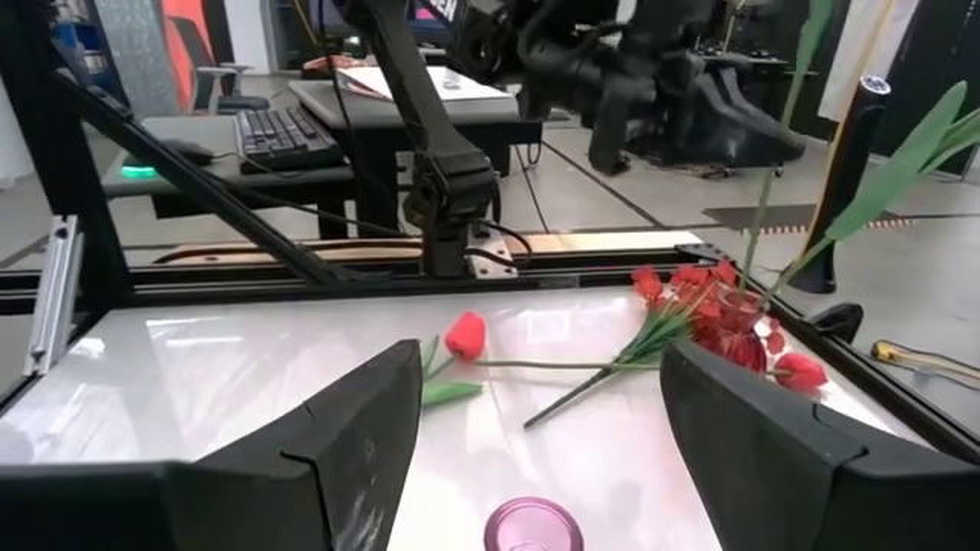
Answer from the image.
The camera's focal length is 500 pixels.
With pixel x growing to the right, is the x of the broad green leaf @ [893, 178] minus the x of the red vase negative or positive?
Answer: Positive
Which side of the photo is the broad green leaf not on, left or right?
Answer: Left
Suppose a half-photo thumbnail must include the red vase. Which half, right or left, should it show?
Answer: Right
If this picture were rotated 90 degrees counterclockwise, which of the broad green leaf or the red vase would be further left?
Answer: The broad green leaf
